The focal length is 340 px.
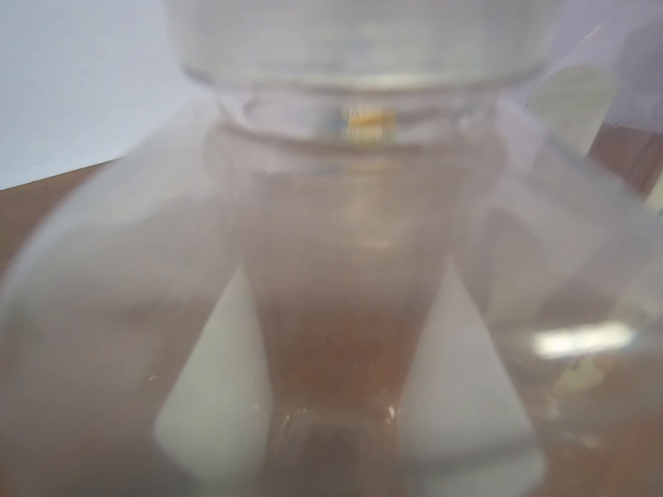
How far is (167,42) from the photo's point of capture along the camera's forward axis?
0.461 metres

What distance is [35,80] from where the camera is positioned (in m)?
0.378

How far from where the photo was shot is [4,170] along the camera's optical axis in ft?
1.255

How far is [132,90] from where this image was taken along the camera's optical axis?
449 millimetres

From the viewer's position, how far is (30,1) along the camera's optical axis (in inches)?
14.00

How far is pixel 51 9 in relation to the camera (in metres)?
0.369

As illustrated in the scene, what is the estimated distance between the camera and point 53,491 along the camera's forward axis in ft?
0.413

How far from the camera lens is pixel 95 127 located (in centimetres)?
43.4

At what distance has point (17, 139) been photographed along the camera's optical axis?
1.255ft

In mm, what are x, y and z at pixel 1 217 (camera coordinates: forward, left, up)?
(307, 316, 28)
